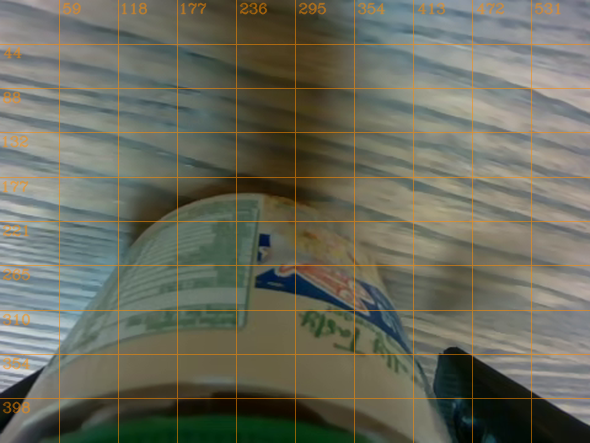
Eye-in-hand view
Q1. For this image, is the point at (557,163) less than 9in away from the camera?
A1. yes

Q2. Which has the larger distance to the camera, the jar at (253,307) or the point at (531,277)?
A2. point at (531,277)

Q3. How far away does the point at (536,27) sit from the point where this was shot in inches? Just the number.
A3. 3.2

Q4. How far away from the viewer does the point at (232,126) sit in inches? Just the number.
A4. 3.4

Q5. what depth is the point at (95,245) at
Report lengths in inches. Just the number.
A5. 3.8

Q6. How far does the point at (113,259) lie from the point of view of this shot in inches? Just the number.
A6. 3.9

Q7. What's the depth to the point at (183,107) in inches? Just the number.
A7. 3.3

